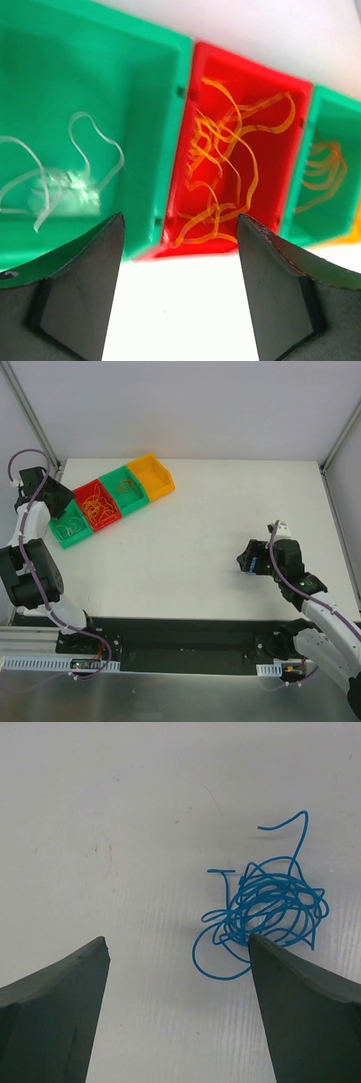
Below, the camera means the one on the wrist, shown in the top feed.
relative depth the red bin near (275, 203) wrt the surface at (89, 262) (centimeters): 17.0
estimated depth of the surface at (56, 71) (centimeters): 20.9
the surface at (193, 171) range from camera (centimeters): 28.7
farthest of the surface at (325, 80) and the surface at (26, 40): surface at (325, 80)
Euclidean distance the surface at (35, 340) to the red bin near (275, 203) (centimeters): 23.3
the surface at (35, 340) depth (from camera) (centimeters): 6.4
the surface at (254, 24) distance from lens (centimeters): 29.7
